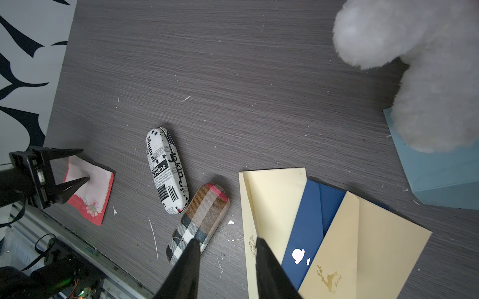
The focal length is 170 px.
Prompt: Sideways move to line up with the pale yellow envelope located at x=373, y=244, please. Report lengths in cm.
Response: 19.3 right

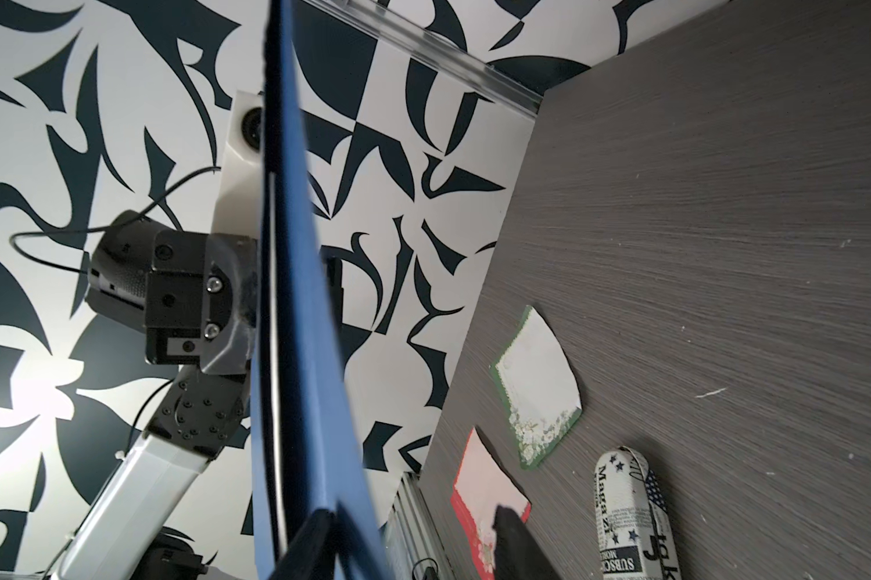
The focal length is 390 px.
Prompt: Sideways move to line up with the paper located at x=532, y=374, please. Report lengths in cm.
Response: 14.1 right

